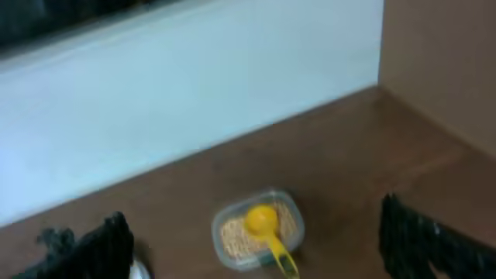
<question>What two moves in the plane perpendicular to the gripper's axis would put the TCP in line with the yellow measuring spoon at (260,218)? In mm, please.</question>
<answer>right by 26 and down by 257</answer>
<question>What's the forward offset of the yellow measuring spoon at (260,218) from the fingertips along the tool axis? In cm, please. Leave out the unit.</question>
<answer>29.0</answer>
